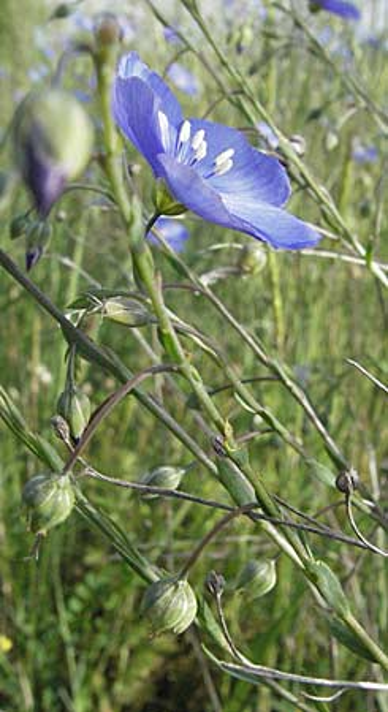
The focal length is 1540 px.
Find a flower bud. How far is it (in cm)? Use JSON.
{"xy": [51, 143], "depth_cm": 12.2}
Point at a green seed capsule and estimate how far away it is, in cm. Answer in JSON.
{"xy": [48, 500], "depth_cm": 15.1}
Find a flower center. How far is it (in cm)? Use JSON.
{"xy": [200, 151], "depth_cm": 19.2}
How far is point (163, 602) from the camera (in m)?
0.159
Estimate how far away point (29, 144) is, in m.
0.124
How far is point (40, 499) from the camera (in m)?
0.151
